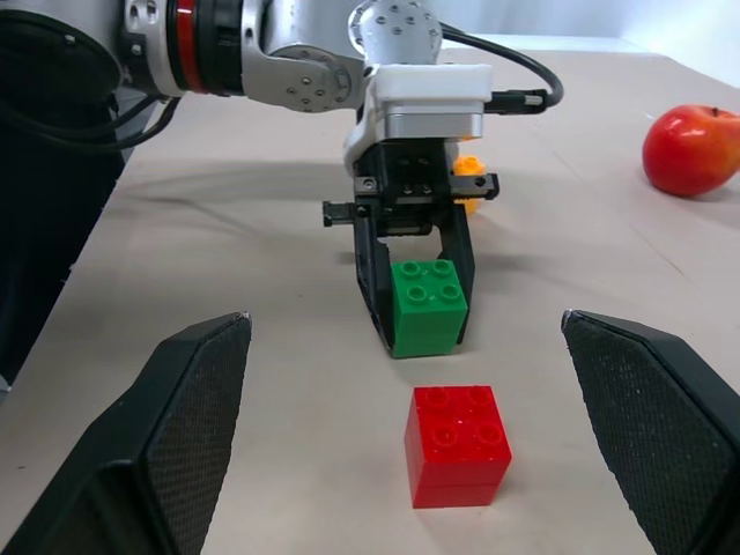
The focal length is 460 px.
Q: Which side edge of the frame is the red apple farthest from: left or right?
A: left
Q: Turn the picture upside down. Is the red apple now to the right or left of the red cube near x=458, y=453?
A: left
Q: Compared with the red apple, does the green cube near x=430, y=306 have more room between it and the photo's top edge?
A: yes
